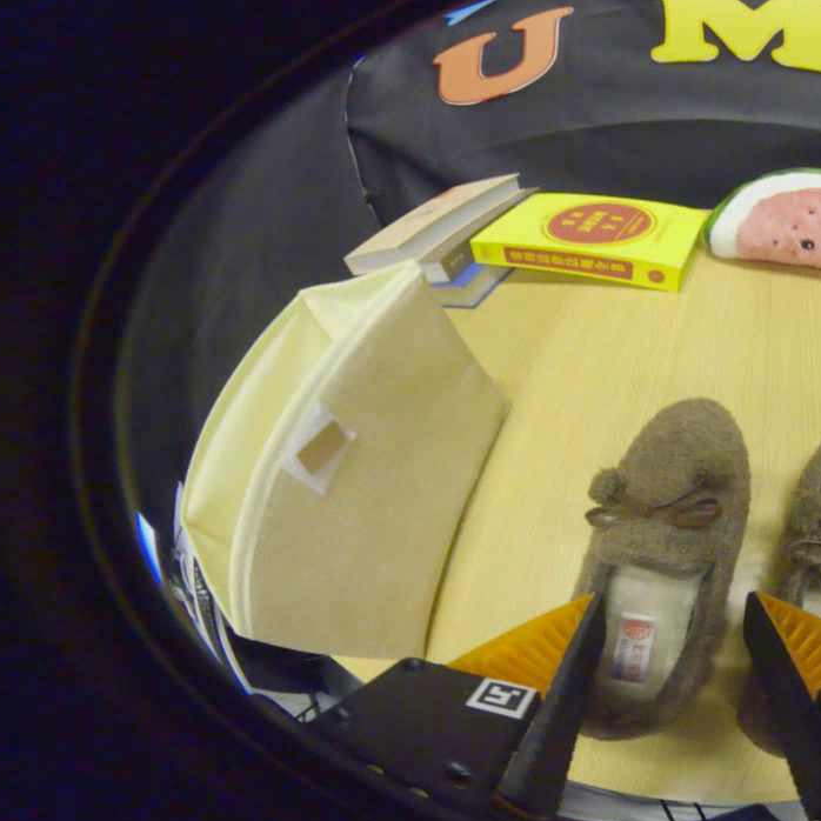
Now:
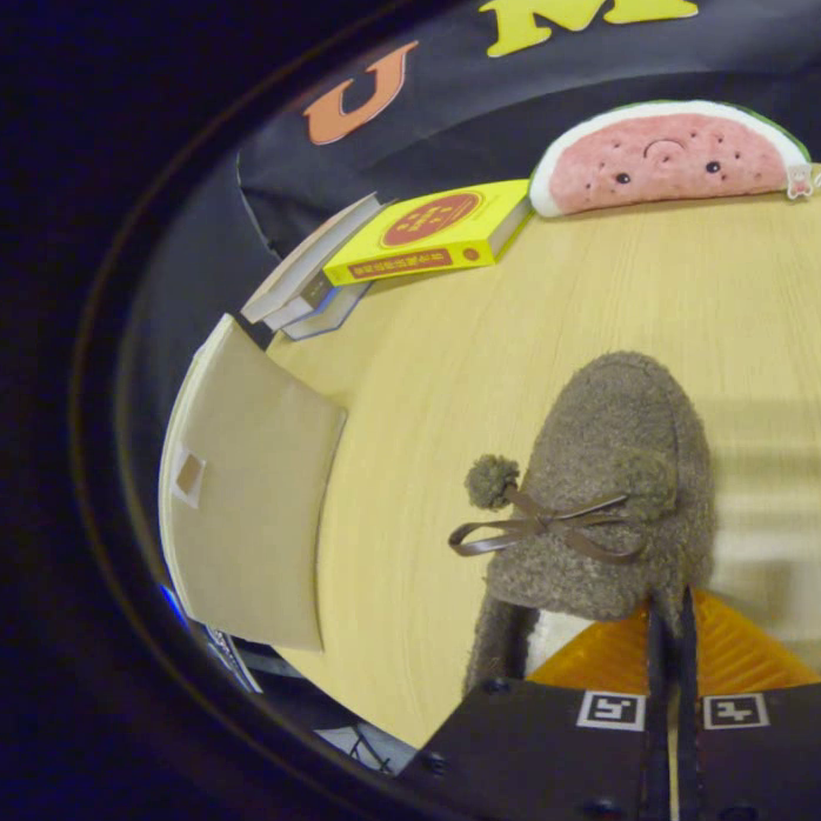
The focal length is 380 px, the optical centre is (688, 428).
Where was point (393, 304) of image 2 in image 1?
[550, 300]
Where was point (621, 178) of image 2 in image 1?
[806, 244]
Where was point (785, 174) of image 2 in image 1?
out of view
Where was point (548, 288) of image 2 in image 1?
[746, 334]
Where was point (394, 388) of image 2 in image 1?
[579, 393]
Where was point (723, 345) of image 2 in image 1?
out of view
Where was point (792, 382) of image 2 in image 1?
out of view
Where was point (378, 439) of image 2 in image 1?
[562, 442]
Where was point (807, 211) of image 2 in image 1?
out of view
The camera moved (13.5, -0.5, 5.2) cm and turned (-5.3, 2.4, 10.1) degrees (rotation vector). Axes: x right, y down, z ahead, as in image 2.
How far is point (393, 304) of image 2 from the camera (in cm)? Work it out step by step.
Match in image 1: (550, 300)
Lens distortion: too large to triangulate
Estimated depth: about 30.6 cm
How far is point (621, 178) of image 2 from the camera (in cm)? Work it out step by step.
Match in image 1: (806, 244)
Lens distortion: too large to triangulate
Estimated depth: about 28.4 cm
